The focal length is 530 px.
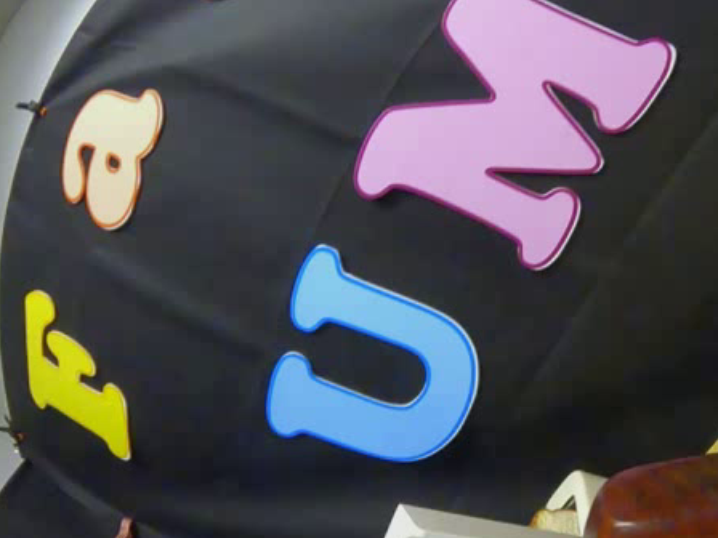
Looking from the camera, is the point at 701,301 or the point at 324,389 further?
the point at 324,389

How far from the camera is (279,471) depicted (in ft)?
2.69

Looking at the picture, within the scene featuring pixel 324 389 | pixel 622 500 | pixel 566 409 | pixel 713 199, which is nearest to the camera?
pixel 622 500

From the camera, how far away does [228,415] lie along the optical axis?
2.696 ft

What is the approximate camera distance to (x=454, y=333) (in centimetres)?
66.3

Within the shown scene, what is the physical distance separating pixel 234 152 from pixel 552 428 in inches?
25.23

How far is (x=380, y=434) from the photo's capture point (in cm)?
73.4

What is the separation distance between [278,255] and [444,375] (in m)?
0.30

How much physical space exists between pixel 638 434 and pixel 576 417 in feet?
0.35

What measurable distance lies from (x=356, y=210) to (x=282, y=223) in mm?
111

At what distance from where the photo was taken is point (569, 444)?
660 millimetres

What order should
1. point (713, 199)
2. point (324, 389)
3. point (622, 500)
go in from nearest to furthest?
1. point (622, 500)
2. point (713, 199)
3. point (324, 389)

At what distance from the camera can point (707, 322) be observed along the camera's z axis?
0.56 m

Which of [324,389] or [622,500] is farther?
[324,389]

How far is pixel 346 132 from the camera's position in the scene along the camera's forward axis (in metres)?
0.66

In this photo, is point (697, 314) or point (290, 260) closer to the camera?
point (697, 314)

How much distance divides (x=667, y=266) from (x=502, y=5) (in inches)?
17.70

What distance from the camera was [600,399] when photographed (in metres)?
0.63

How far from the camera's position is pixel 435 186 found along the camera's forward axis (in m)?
0.63

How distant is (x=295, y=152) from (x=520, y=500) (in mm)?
665

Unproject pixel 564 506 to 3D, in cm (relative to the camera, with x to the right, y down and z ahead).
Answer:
(25.8, 37.6, 60.0)

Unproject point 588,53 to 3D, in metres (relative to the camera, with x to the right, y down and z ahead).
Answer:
(0.245, -0.311, 0.543)

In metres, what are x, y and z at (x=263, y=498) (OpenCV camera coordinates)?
(-0.217, 0.437, 0.851)
